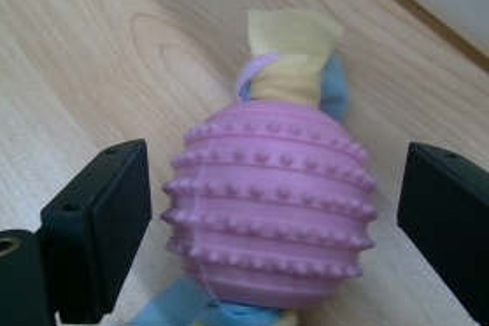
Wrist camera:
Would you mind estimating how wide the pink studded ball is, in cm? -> 4.4 cm
